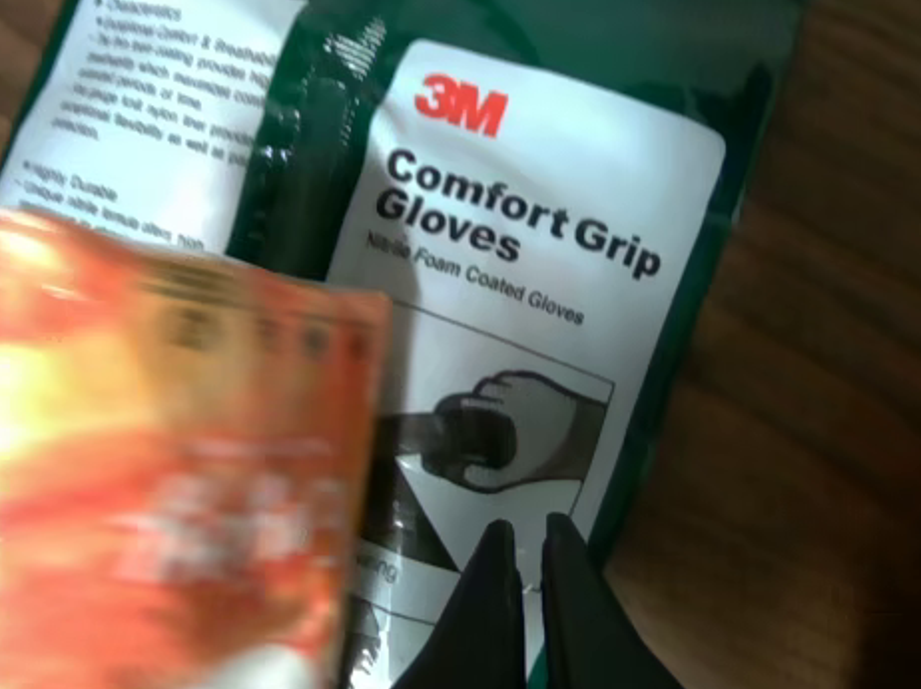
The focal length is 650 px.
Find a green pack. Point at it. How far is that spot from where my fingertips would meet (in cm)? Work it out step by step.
Where the fingertips would meet: at (513, 575), depth: about 9.5 cm
Green pack: at (509, 132), depth: about 11.3 cm
Forward = object depth - fingertip depth = 11.3 - 9.5 = 1.8 cm
Right of the fingertips: about -0.1 cm
Down from the fingertips: about -7.1 cm
Total distance = sqrt(forward^2 + right^2 + down^2) = sqrt(1.8^2 + (-0.1)^2 + (-7.1)^2) = 7.3 cm
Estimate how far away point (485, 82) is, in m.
0.12
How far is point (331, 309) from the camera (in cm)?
9.1
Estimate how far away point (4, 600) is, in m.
0.07
